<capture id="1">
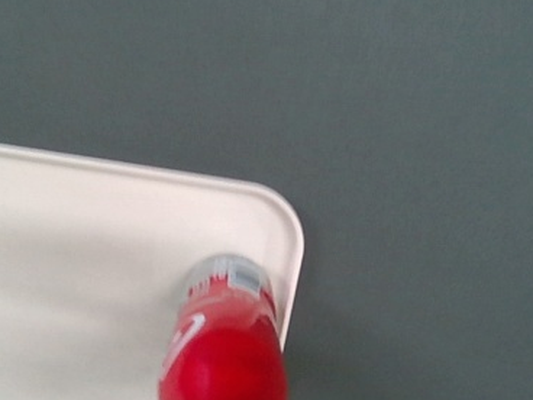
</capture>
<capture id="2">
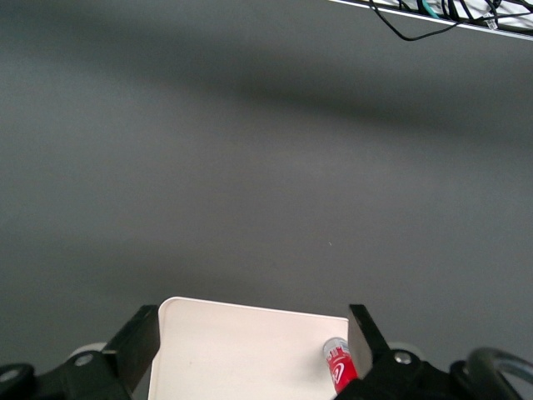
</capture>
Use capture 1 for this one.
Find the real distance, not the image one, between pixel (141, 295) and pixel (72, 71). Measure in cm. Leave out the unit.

12.8

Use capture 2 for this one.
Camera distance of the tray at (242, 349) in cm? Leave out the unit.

60.3

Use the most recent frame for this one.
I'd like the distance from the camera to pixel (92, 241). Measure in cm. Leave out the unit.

58.2

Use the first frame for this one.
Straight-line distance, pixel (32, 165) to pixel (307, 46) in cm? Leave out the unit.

15.9

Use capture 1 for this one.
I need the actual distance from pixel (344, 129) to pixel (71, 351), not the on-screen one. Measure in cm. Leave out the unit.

20.1

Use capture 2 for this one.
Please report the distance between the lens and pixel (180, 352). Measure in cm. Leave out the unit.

59.9

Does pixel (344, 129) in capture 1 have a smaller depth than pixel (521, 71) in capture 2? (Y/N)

Y

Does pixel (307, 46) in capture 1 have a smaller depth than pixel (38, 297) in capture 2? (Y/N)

Y

